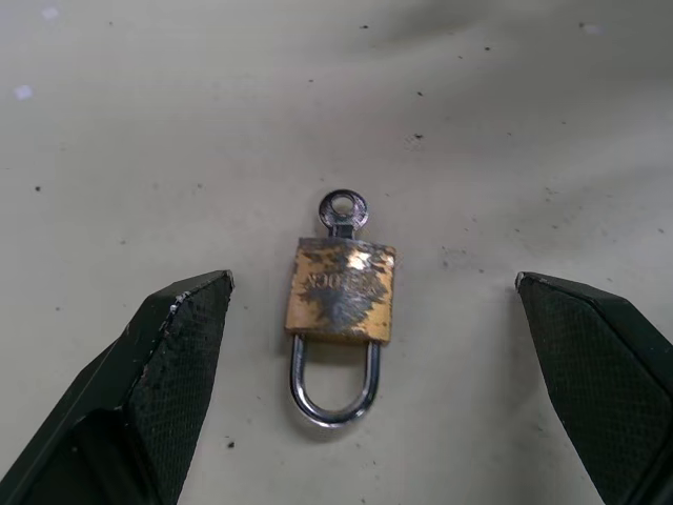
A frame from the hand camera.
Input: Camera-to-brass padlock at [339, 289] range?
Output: Looks like 0.095 meters.
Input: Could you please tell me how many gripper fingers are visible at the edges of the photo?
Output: There are two gripper fingers visible.
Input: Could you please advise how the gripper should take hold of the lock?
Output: Please close the fingers gently on the two sides of its body, keeping clear of the key.
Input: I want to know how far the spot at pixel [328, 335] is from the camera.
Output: Approximately 0.093 meters.
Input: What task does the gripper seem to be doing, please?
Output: Possibly preparing to pick something up.
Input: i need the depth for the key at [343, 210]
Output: Around 0.113 meters.
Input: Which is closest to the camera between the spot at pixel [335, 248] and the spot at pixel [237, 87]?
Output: The spot at pixel [335, 248] is nearer the lens.
